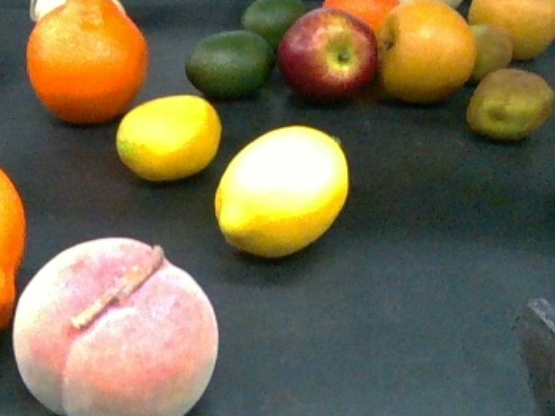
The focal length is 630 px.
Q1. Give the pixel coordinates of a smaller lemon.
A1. 169,137

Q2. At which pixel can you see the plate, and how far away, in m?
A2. Not found.

